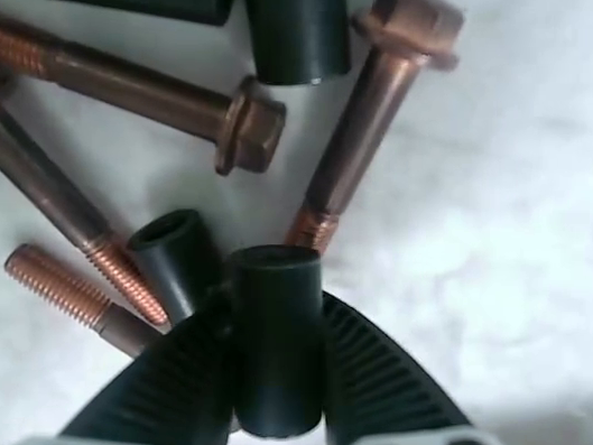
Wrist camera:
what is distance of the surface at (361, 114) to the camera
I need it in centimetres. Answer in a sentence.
From the viewpoint of this photo, the surface at (361, 114) is 10 centimetres away.

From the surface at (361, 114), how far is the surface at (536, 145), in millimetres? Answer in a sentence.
The segment joining the surface at (361, 114) and the surface at (536, 145) has a length of 38 millimetres.

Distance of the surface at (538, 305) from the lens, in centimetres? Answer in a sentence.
In this image, the depth of the surface at (538, 305) is roughly 12 centimetres.

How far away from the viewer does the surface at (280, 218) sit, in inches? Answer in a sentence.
The estimated depth of the surface at (280, 218) from the camera is 5 inches.

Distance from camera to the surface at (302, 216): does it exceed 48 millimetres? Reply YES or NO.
YES

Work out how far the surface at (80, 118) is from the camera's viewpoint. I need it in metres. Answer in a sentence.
From where the picture was taken, the surface at (80, 118) is about 0.11 metres away.

